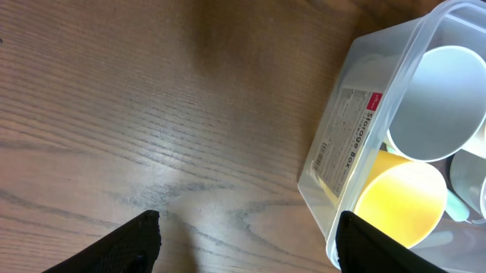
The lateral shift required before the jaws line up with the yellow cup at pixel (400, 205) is 13 cm right.
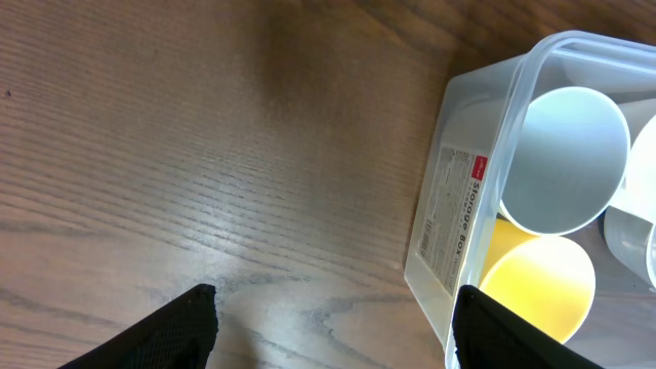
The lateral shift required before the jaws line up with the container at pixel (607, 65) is 13 cm right.
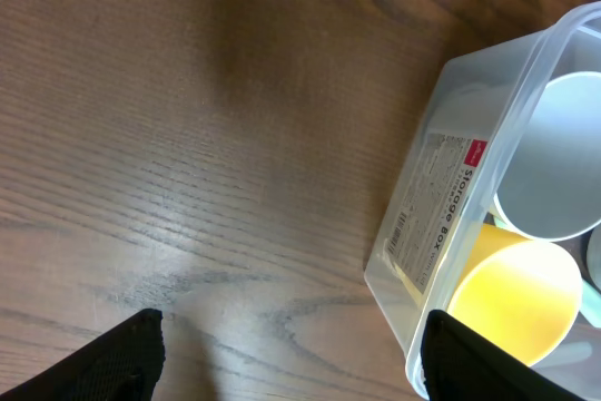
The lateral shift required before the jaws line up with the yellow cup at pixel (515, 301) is 13 cm right.
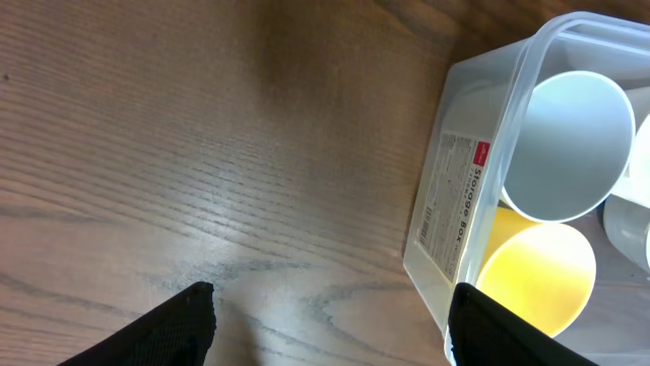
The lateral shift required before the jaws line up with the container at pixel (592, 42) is 12 cm right.
